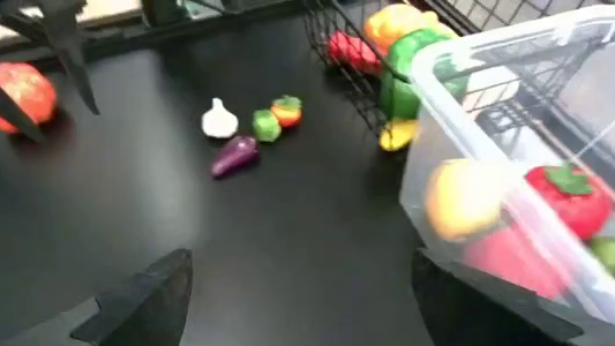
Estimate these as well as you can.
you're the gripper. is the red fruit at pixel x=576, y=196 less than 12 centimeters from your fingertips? no
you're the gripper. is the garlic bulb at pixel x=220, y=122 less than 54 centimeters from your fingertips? yes
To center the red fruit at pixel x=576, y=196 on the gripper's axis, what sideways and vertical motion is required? right 21.6 centimeters; down 3.8 centimeters
